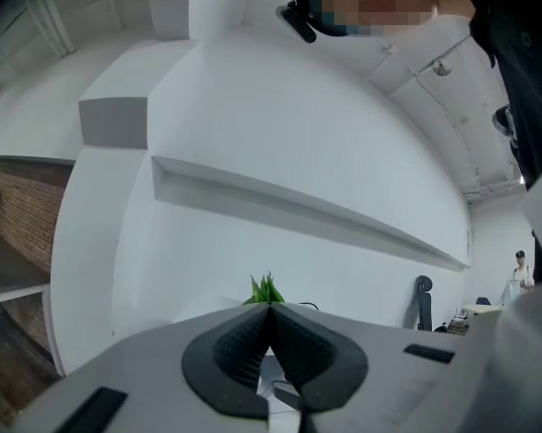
[request] Not the pixel distance, the real one: how far is the surface at (x=350, y=293) from the surface at (x=403, y=220)?
[A] 375.5 centimetres
[B] 61.3 centimetres
[C] 205.2 centimetres
[D] 112.1 centimetres
[reply] B
[request] what is distance of the surface at (x=403, y=220) to the camera
[A] 85.3 centimetres
[B] 164.4 centimetres
[C] 44.3 centimetres
[D] 23.0 centimetres
[reply] A
[request] Distance of the surface at (x=340, y=201) from the lens?
[A] 46.3 centimetres
[B] 108.2 centimetres
[C] 70.8 centimetres
[D] 30.3 centimetres
[reply] C
[request] From the camera, how far is the surface at (x=234, y=253)?
[A] 68.4 centimetres
[B] 133.1 centimetres
[reply] A
[request] Tell me how far into the scene the surface at (x=336, y=124) sits, measured from the camera.
[A] 82.7 centimetres
[B] 162.0 centimetres
[reply] A
[request] When you look at this photo, can you tell me which of the two, the surface at (x=186, y=141) or the surface at (x=350, y=293), is positioned farther away from the camera that took it?
[A] the surface at (x=186, y=141)
[B] the surface at (x=350, y=293)
[reply] B
[request] Could you estimate how far the surface at (x=321, y=201) is from the camera?
[A] 104.8 centimetres
[B] 70.3 centimetres
[reply] B
